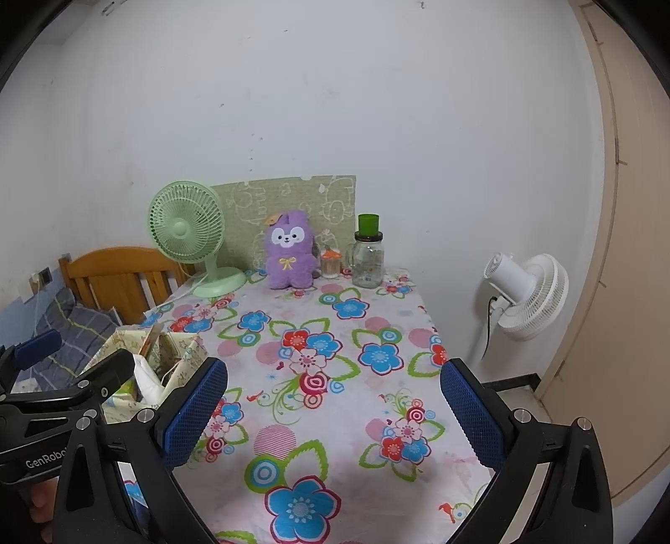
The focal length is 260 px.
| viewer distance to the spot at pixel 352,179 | 68.5 centimeters |
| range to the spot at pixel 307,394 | 37.0 centimeters |
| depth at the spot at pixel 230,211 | 73.2 centimeters |
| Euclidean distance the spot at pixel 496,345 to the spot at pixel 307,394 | 96.4 centimeters |
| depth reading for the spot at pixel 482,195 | 67.5 centimeters |
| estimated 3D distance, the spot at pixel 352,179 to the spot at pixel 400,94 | 29.9 centimeters |
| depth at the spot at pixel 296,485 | 23.7 centimeters |
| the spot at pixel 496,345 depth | 95.5 centimeters |
